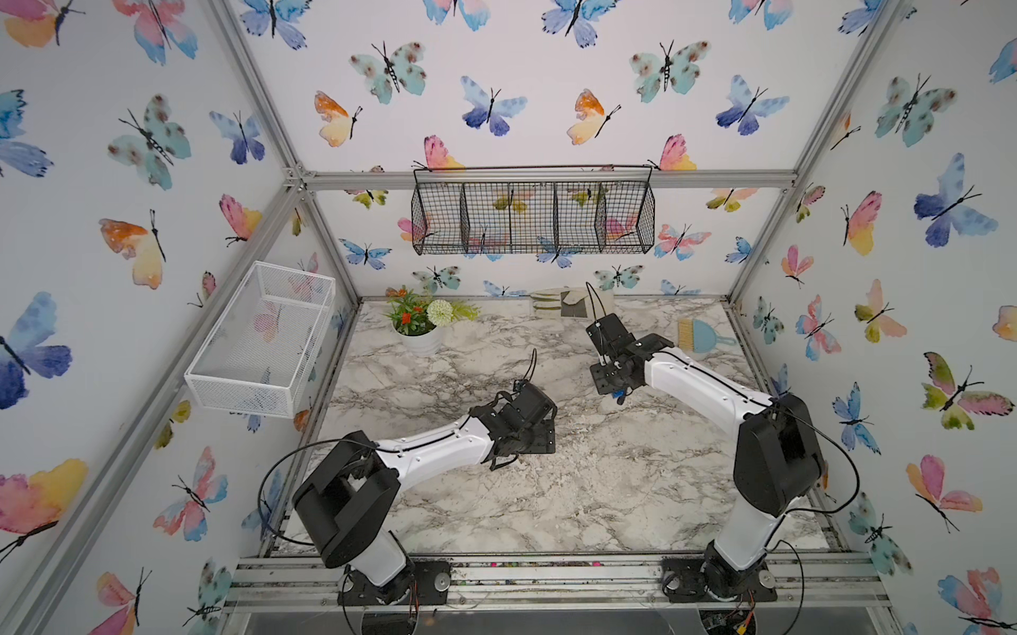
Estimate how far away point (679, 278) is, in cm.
121.2
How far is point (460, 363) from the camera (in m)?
1.089
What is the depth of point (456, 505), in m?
0.849
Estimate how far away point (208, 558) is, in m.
0.710
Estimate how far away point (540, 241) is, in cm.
112.6
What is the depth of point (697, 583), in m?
0.746
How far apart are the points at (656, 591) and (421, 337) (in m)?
0.742
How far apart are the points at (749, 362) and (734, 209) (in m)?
0.419
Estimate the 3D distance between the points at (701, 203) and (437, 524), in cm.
99.6
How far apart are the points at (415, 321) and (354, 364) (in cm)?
25.1
